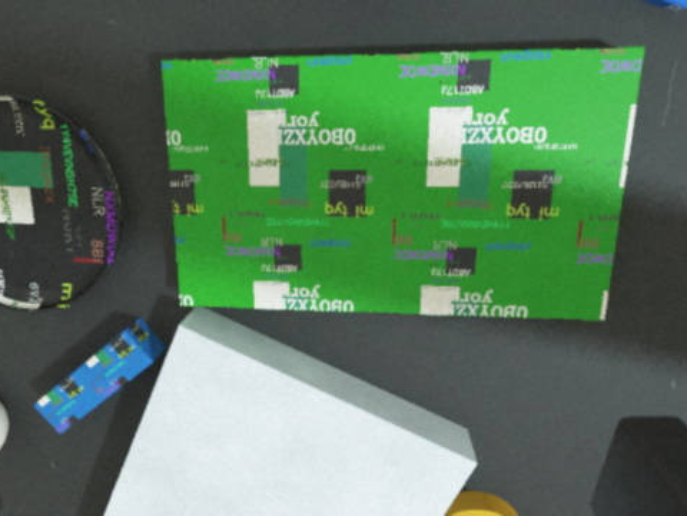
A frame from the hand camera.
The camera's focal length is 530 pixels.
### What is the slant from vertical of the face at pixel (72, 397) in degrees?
90 deg

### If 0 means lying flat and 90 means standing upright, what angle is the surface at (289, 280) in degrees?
0 deg

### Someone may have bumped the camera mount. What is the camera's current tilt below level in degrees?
74 deg

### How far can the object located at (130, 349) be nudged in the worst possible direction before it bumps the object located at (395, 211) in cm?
4.3 cm

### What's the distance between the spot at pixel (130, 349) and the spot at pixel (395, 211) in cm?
19.9 cm

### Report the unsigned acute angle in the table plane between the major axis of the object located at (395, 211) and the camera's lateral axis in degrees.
0 deg

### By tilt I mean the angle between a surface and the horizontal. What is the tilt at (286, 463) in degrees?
0 deg

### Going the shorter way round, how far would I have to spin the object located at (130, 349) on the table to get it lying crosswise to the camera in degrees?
38 deg

